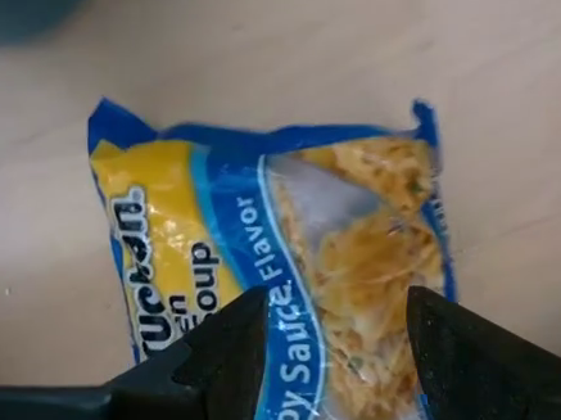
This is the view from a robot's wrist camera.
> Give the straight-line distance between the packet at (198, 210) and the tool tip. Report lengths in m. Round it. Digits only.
0.05
